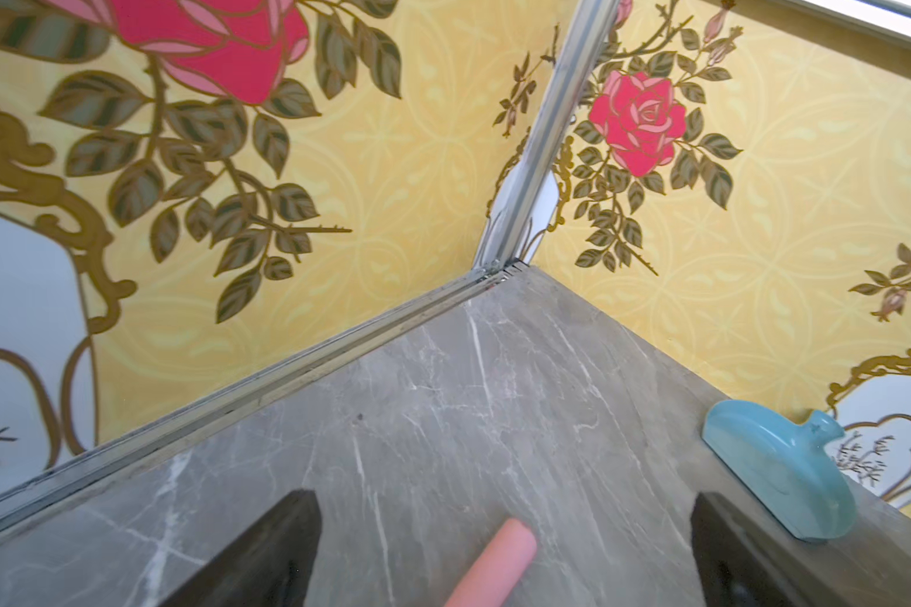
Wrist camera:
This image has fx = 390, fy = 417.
[INFO] Up or down in image to aim the jaws at the pink tube: Down
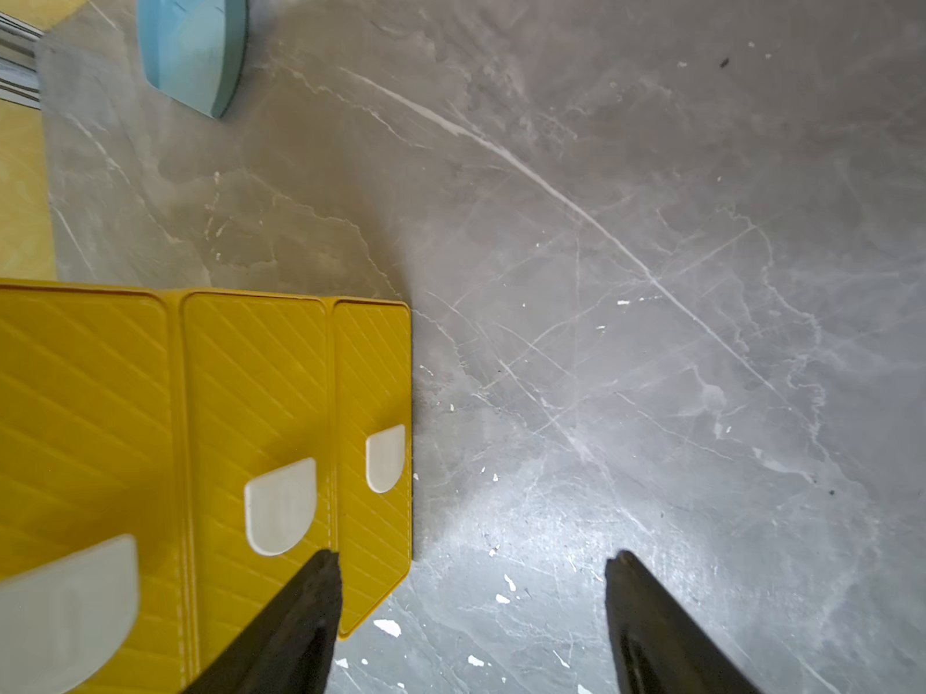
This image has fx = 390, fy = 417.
[INFO] Up or down in image to aim the jaws at the ribbed drawer fronts at pixel (49, 391): Up
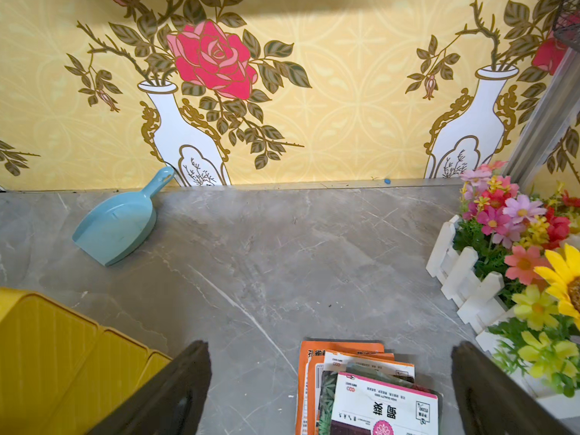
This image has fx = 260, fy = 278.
[INFO] Up or down in image to aim the jaws at the bags at pixel (368, 389): Down
